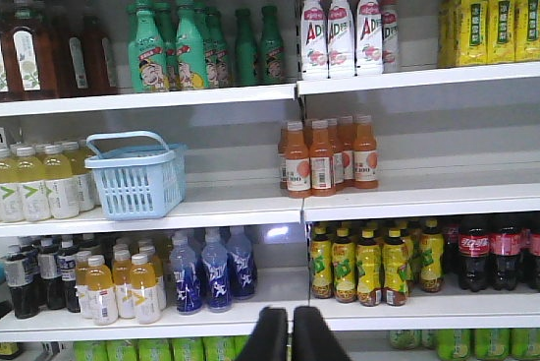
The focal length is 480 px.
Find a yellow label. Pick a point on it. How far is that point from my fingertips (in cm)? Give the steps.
Where the fingertips would meet: pixel (286, 343), depth ≈ 12.0 cm
Yellow label: pixel (501, 30), depth ≈ 110.2 cm
Forward = object depth - fingertip depth = 110.2 - 12.0 = 98.2 cm
Right of the fingertips ≈ 48.5 cm
Down from the fingertips ≈ -46.5 cm
Total distance = √(forward² + right² + down²) = √(98.2² + 48.5² + (-46.5)²) = 119.0 cm
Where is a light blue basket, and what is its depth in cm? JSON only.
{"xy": [141, 179], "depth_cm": 113.0}
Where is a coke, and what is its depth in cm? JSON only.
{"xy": [475, 228], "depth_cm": 128.3}
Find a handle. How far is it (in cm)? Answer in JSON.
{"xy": [149, 135], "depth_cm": 111.9}
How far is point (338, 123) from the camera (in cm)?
132.5
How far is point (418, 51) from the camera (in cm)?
135.4
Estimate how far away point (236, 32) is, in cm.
136.5
